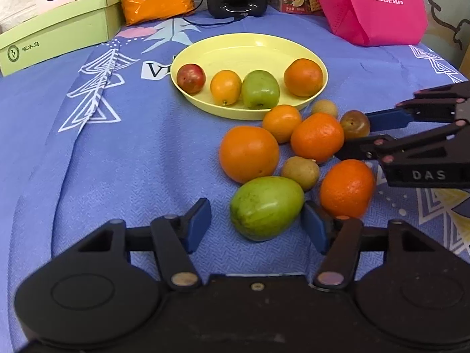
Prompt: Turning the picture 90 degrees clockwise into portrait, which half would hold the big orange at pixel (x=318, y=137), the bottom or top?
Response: bottom

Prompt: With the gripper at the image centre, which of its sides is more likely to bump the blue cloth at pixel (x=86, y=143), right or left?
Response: left

